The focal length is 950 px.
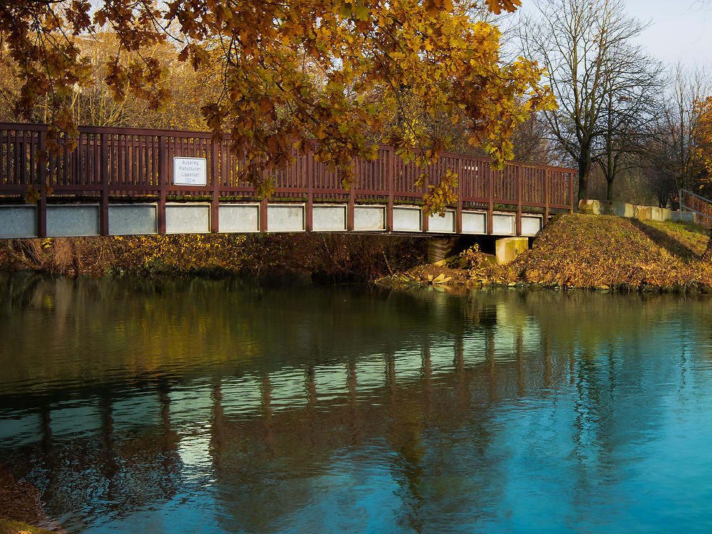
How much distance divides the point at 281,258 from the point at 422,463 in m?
23.5

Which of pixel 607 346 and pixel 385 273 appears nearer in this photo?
pixel 607 346

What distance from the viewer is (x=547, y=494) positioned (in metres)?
8.59

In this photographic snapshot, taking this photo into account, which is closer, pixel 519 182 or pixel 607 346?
pixel 607 346

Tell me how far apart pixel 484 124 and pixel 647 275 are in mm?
18203

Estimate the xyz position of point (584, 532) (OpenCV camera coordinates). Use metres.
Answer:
(1.87, 2.17, 7.68)

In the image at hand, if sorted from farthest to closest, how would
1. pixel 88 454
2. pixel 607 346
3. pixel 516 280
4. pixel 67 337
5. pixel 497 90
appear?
pixel 516 280, pixel 67 337, pixel 607 346, pixel 88 454, pixel 497 90

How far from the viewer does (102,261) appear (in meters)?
33.0

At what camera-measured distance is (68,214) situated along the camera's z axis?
18.1m

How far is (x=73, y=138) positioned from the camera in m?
10.6

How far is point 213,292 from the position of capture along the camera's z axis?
27969 mm

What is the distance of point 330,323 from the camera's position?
20.7 metres

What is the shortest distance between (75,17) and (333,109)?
14.9ft

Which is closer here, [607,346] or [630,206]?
[607,346]

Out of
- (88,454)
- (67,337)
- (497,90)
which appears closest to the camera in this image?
(497,90)

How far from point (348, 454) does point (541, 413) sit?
2.82 m

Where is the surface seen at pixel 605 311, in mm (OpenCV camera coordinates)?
(5683, 1027, 21195)

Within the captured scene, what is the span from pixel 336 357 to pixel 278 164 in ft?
29.8

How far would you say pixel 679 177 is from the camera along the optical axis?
139 ft

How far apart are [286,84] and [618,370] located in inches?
312

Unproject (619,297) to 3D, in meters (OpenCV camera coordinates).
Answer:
(6.75, 0.80, 23.83)

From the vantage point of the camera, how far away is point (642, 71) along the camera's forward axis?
3430 centimetres

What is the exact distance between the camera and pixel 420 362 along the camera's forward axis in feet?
50.8
